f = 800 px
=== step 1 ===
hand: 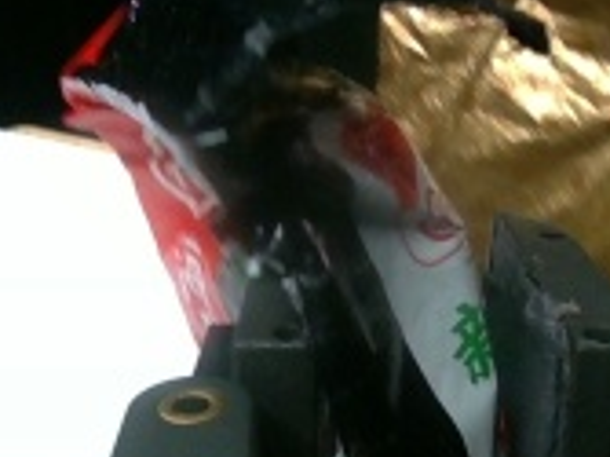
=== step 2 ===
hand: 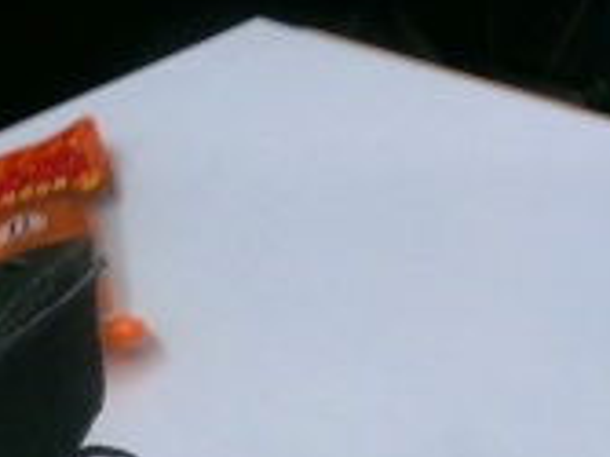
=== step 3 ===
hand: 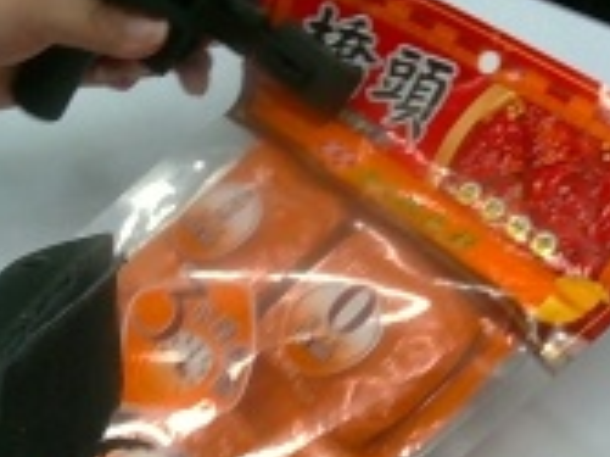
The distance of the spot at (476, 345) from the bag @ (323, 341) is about 4.9 centimetres.
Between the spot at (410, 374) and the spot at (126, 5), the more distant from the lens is the spot at (126, 5).
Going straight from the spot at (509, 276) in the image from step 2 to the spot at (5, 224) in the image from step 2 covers 30.6 centimetres.
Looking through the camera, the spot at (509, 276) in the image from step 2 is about 41.5 centimetres away.
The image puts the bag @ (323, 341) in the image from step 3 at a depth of 25.8 centimetres.
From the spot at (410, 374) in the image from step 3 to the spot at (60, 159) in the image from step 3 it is 27.5 centimetres.
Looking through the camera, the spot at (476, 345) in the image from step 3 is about 25.0 centimetres away.
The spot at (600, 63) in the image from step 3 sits 50.4 centimetres from the camera.
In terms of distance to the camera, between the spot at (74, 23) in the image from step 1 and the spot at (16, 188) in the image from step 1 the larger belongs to the spot at (74, 23) in the image from step 1.
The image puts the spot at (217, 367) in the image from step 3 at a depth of 25.9 centimetres.
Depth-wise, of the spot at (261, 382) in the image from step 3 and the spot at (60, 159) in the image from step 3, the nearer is the spot at (261, 382) in the image from step 3.
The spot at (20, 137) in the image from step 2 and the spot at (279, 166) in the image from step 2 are 23.0 centimetres apart.
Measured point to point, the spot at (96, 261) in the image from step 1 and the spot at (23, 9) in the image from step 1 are 118.5 centimetres apart.
